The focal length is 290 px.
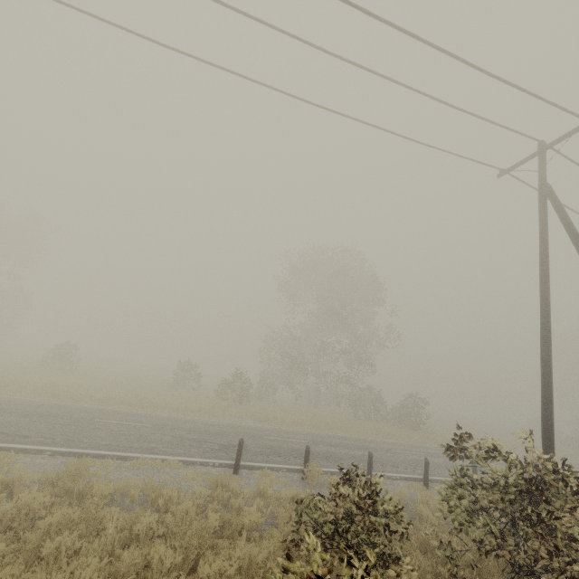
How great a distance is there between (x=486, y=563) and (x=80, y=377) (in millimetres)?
27978

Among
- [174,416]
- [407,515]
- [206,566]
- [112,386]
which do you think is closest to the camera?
[206,566]

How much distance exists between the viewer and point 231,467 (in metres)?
9.93

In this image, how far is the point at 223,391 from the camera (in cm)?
2472

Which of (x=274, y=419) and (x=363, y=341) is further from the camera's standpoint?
(x=363, y=341)

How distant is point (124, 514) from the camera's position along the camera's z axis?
20.0 ft

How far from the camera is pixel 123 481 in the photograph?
6.87m

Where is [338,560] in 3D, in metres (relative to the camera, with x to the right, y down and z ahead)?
(0.49, 2.69, 2.87)

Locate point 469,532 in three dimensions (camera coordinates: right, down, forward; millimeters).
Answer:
(4586, 6172, 7355)

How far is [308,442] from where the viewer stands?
14.5 metres

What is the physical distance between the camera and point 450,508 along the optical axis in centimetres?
561

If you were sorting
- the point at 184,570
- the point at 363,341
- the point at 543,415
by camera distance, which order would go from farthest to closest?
the point at 363,341 > the point at 543,415 > the point at 184,570

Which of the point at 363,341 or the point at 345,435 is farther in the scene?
the point at 363,341

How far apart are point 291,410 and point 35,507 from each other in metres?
24.0

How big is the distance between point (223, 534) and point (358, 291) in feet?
88.8

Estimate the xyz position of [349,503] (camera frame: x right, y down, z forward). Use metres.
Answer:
(0.99, 3.50, 4.74)

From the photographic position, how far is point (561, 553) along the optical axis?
471cm

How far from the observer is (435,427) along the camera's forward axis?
32875mm

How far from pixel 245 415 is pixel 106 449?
1221cm

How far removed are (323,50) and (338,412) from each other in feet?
101

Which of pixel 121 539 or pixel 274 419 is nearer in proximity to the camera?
pixel 121 539

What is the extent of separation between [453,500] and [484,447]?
56.7 inches
